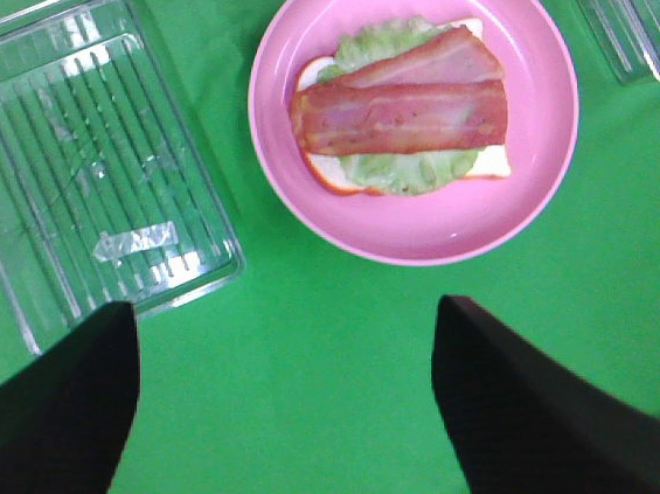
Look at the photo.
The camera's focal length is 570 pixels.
> Is the bacon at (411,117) narrow enough for fingers limited to a 1 inch opening?
nope
> The bacon won't move. To reach it, does the plate at (458,222) go up or down in the image?
up
> Give the horizontal direction the plate at (458,222) has to move in to be centred in the image.
left
